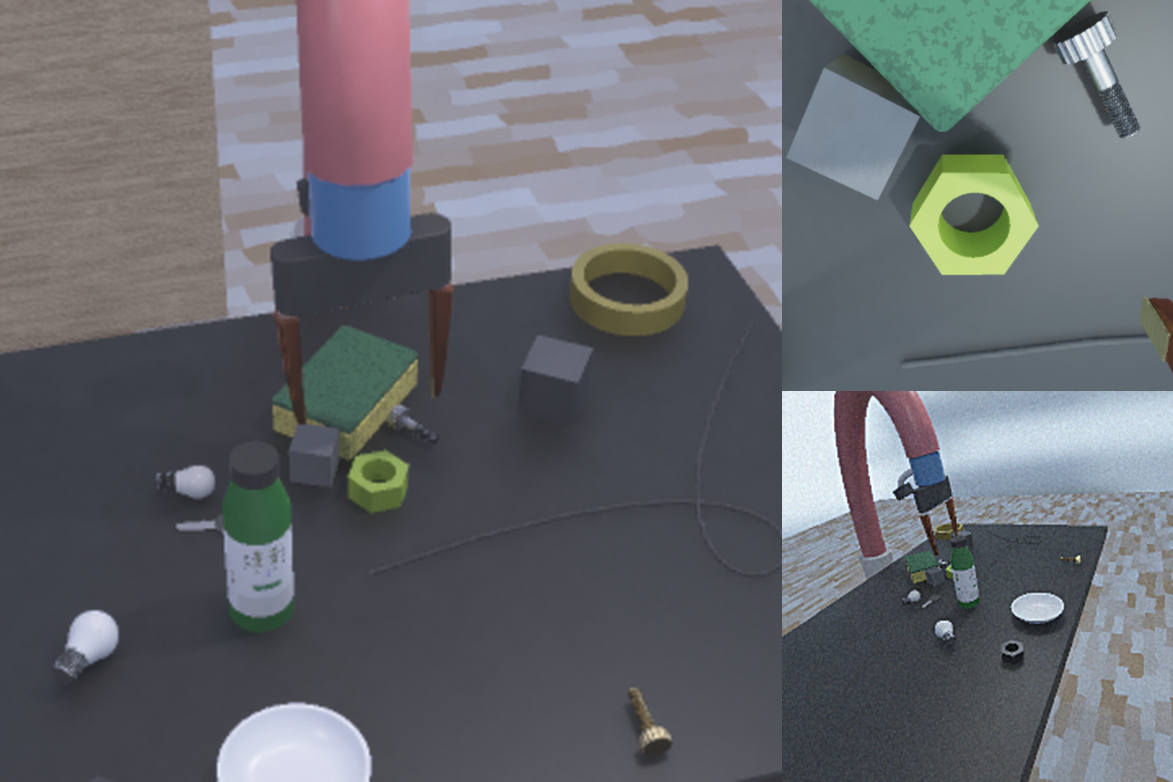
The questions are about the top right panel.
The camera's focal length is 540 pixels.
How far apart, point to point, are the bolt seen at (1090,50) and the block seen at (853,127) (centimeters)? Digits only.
7.5

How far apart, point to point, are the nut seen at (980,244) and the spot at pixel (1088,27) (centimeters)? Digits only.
8.3

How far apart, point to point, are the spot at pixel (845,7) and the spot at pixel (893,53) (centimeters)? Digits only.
1.7

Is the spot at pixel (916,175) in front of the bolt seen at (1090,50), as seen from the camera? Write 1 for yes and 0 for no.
0

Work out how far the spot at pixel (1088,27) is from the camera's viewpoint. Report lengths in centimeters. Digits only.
16.7

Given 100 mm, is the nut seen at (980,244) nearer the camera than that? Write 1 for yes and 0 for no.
0

